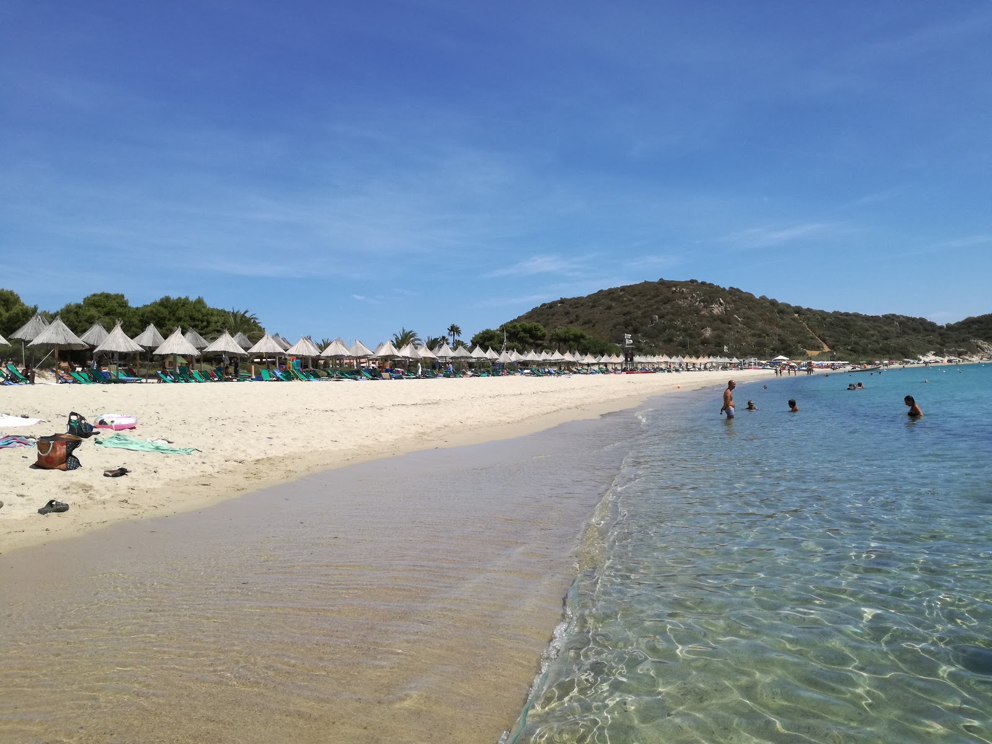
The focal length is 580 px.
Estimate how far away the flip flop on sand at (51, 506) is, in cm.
562.9
